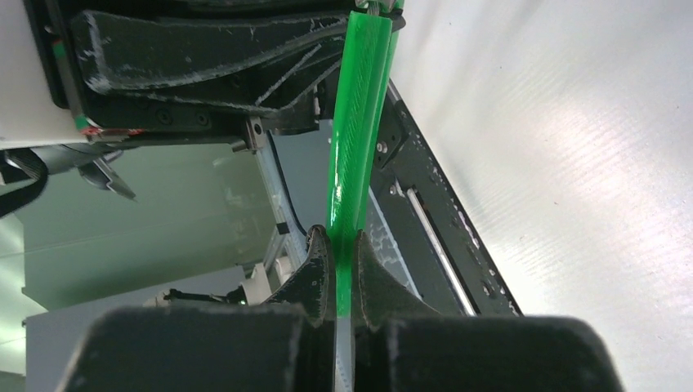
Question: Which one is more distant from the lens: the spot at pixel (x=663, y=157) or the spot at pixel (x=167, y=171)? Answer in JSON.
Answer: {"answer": "spot at pixel (x=167, y=171)"}

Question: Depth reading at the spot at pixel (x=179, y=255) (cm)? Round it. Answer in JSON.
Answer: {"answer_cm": 180}

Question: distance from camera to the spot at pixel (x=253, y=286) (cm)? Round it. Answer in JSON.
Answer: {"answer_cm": 101}

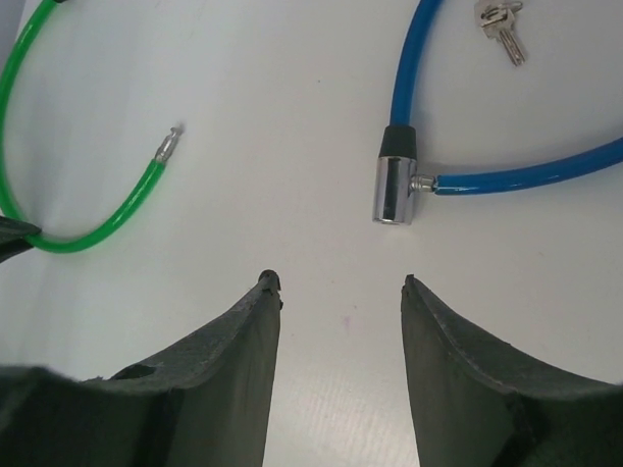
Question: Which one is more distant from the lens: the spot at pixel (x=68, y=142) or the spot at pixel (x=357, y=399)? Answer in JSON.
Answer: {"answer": "spot at pixel (x=68, y=142)"}

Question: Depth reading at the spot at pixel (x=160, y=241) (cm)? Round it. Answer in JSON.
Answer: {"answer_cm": 39}

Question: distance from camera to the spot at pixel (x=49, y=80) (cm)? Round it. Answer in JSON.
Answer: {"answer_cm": 51}

